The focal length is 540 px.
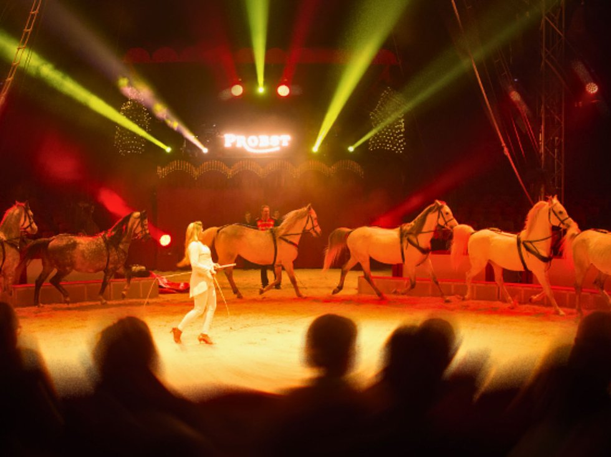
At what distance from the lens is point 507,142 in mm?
15336

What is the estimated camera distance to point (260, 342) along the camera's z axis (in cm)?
731

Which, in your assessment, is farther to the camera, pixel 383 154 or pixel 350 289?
pixel 383 154

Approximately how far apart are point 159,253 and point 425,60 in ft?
34.2

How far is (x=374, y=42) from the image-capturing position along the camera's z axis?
1609 cm

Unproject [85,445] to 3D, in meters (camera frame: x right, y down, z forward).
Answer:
(-1.11, 1.09, 2.74)

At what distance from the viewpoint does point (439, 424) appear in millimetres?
2869

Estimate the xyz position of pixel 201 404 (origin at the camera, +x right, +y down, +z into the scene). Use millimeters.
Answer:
(-674, 1143, 3529)

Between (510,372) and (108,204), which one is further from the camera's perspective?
(108,204)

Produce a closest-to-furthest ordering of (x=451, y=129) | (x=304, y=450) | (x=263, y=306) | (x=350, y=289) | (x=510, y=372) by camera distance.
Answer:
1. (x=304, y=450)
2. (x=510, y=372)
3. (x=263, y=306)
4. (x=350, y=289)
5. (x=451, y=129)

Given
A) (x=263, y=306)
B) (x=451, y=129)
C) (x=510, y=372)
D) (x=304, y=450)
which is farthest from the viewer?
(x=451, y=129)

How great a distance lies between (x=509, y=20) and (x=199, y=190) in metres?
10.9

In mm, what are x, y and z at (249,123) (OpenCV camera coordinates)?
(-1875, -3531, 18281)

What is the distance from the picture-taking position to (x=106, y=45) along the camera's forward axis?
619 inches

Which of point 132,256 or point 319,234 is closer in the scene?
point 319,234

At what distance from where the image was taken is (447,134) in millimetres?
16750

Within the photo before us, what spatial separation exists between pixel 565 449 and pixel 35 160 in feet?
51.1

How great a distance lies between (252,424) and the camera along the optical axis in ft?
10.4

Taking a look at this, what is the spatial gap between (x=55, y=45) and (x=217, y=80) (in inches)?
213

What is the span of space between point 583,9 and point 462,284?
23.8 ft

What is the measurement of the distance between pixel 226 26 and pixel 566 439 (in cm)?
1670

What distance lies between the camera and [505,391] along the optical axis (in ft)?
10.5

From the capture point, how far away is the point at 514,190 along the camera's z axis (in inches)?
651
